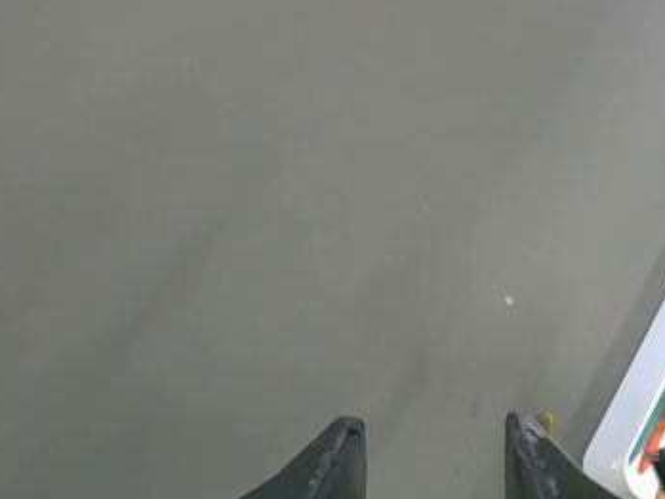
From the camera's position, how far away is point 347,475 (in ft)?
0.38

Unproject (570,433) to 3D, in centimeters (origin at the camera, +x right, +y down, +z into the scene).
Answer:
(13.0, 10.0, 38.9)

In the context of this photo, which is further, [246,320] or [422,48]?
[422,48]

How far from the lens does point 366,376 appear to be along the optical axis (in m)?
0.36

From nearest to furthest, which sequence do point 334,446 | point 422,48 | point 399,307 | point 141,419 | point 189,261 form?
point 334,446, point 141,419, point 189,261, point 399,307, point 422,48

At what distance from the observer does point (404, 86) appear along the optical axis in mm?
403

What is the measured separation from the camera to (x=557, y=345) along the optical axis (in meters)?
0.40

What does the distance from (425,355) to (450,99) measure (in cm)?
14.0

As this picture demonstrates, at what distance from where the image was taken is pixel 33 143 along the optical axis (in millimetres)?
340

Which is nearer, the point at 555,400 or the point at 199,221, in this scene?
the point at 199,221

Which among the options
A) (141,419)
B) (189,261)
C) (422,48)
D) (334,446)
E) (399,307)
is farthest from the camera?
(422,48)

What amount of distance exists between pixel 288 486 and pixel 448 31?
35.9cm

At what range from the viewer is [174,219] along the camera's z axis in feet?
1.15

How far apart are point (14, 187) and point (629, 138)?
335mm

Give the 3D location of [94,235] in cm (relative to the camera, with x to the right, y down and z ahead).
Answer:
(-10.2, -0.5, 33.9)

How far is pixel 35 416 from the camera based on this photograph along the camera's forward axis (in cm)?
31.5

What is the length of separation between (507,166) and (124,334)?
0.22 m

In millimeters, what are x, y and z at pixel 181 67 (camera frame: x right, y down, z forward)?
(-68, -83, 368)

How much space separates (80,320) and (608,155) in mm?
305

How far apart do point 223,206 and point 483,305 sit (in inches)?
5.58

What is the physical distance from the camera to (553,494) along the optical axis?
0.09 meters

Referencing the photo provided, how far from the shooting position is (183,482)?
1.068 ft

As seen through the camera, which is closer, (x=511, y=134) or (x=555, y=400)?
(x=555, y=400)
